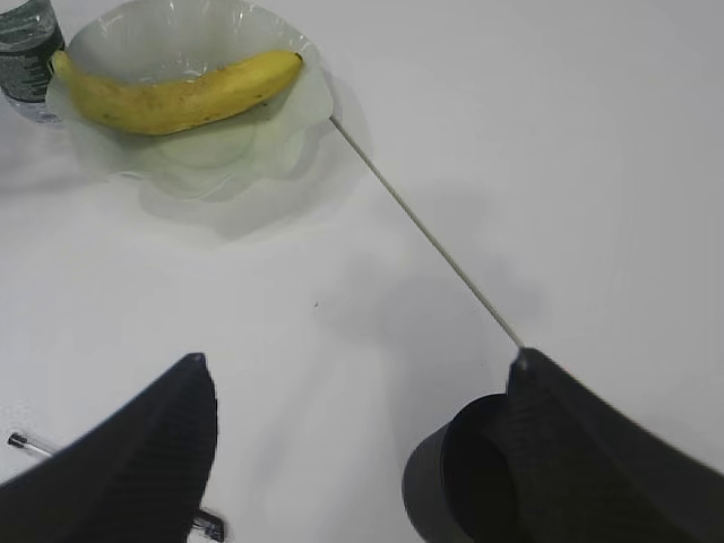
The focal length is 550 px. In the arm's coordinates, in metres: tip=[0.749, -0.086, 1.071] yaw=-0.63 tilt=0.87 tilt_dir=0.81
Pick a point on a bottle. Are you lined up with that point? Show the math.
Bottle: pixel (31, 36)
Where the gripper would land if lowered straight down: (291, 464)
Gap right in the picture ≈ -0.206 m
Gap up in the picture ≈ 0.296 m
Picture right, in the arm's axes = (cos(yaw), sin(yaw)) = (cos(-0.63), sin(-0.63)) = (0.808, -0.589)
Picture up, in the arm's axes = (-sin(yaw), cos(yaw)) = (0.589, 0.808)
Move = gap right · picture right + gap up · picture up = -0.206 · (0.808, -0.589) + 0.296 · (0.589, 0.808) = (0.008, 0.361) m
Target = tip + move = (0.749, -0.086) + (0.008, 0.361) = (0.757, 0.275) m
Length of the move = √(0.008² + 0.361²) = 0.361 m
Lined up (within 0.02 m)? 0.361 ≥ 0.02, so no
